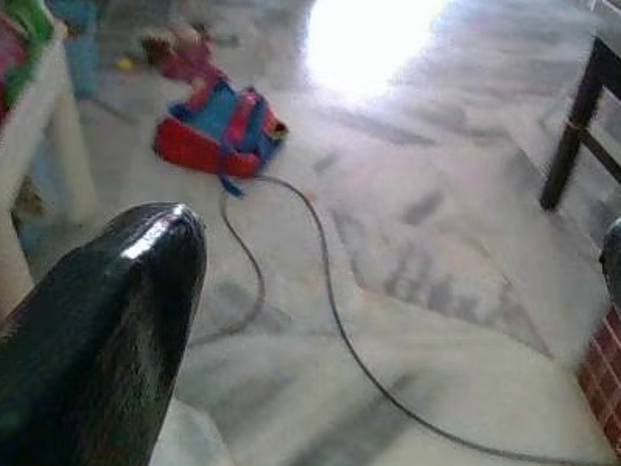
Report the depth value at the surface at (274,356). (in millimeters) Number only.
1055

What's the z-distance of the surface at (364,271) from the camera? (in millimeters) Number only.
1208

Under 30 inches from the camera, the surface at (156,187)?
No.

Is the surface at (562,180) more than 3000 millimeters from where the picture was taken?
No.

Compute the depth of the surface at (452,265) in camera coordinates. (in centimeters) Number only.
122.7

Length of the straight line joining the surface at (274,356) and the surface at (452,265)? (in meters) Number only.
0.400

